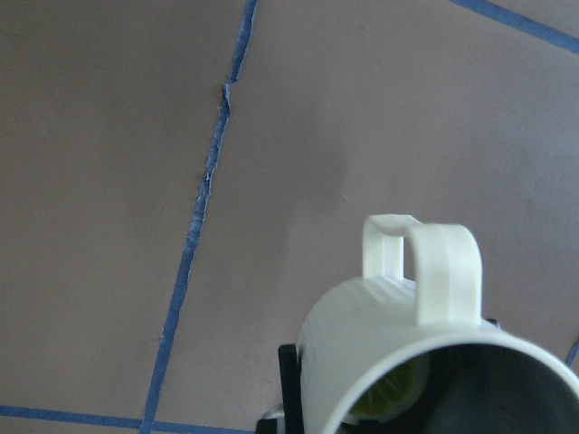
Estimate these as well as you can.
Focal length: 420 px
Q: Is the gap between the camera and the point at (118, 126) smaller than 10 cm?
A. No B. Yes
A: A
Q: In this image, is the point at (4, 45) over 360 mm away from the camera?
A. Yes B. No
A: B
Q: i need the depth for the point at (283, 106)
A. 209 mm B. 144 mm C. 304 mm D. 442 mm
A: C
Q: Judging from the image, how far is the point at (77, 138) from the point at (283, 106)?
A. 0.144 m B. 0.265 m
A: A
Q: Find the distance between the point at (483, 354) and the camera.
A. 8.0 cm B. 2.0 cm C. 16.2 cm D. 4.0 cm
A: C
